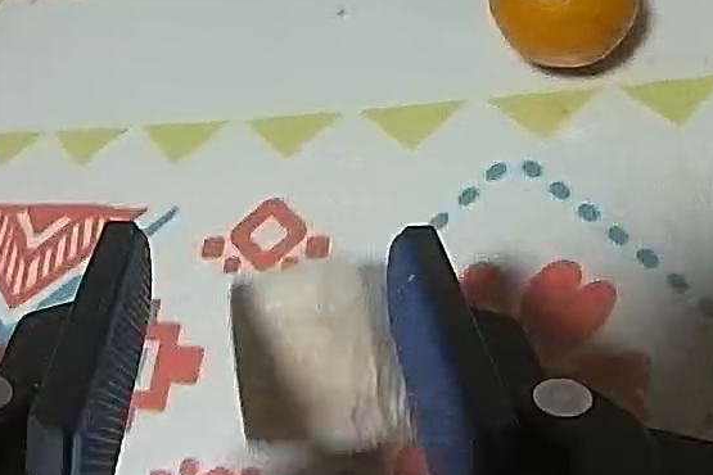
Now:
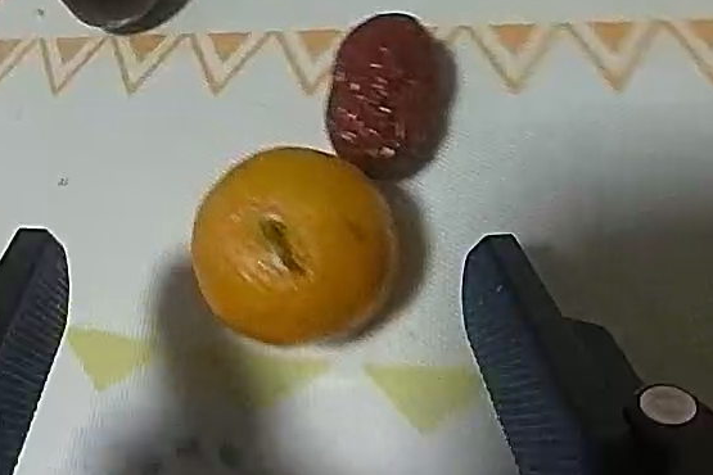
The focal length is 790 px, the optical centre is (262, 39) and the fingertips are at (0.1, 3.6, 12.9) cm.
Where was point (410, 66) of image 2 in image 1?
out of view
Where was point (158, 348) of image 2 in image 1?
[456, 106]
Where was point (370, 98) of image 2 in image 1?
out of view
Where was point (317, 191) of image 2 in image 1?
out of view
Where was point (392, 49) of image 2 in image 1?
out of view
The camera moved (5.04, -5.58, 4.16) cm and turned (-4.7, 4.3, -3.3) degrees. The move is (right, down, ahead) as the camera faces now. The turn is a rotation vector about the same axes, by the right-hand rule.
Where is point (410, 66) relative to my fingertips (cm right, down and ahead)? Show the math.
In image 1: out of view, so can't triangulate
Depth ≈ 14.3 cm
Right of the camera = (x - centre x) × depth / focal length = (410 - 262) × 14.3 / 790 = 2.7 cm
Down from the camera = (y - centre y) × depth / focal length = (66 - 39) × 14.3 / 790 = 0.5 cm
Offset = (right, down, depth) - fingertips = (2.7, 0.5, 14.3) - (0.1, 3.6, 12.9) = (2.6, -3.1, 1.4) cm
Between the fingers? no
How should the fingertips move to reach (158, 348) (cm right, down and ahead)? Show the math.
In image 1: (456, 106)
Lens distortion: noticeable, but triangulation still works here
With the camera's turn undone = (456, 106) rotated by (4.7, -4.3, 3.3) degrees = (391, 50)
Disparity in y = 50 - 348 = -298 px
Pixels from centre = 50 - 39 = 11 px
Depth = (focal length × move down - pixels from centre × move ahead) / disparity = (790 × (-5.58) - 11 × 4.16) / (-298) = (-4408.2 - 45.76) / (-298) = -4453.96 / (-298) = 14.9 cm
Right of the camera ≈ -2.1 cm
Down from the camera ≈ 6.2 cm
Offset = (right, down, depth) - fingertips = (-2.1, 6.2, 14.9) - (0.1, 3.6, 12.9) = (-2.2, 2.6, 2.0) cm
Between the fingers? no
